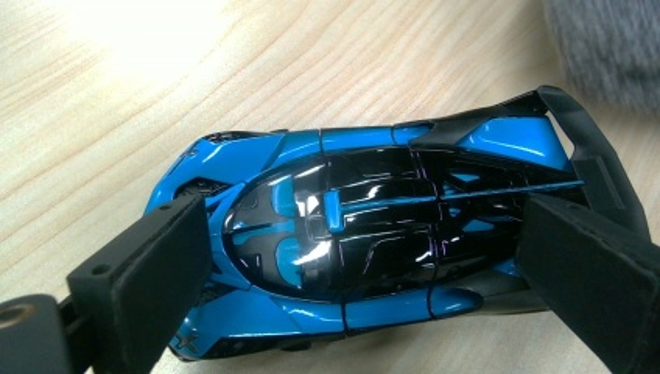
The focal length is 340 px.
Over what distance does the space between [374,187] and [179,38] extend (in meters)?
0.124

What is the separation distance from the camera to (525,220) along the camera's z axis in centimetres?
8.4

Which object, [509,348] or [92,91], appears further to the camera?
[92,91]

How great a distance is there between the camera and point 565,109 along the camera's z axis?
0.355 feet

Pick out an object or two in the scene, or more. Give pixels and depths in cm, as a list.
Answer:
- toy car (366, 242): 9.1 cm

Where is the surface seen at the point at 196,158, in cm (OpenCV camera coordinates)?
(-4.1, -0.9, 10.4)

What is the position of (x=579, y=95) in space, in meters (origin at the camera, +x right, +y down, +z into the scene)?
(0.113, -0.041, 0.151)

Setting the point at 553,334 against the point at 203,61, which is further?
the point at 203,61

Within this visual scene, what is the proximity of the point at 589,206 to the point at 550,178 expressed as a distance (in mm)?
13

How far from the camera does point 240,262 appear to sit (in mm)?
93

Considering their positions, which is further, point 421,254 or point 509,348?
point 509,348

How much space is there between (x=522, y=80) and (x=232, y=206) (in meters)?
0.141

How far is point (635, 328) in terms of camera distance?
5.6 centimetres

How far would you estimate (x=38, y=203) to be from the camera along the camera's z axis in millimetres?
124

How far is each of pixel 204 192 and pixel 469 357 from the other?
10.1cm

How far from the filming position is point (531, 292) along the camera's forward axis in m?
0.089

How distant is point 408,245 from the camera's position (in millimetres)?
91

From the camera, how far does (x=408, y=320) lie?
0.094 m
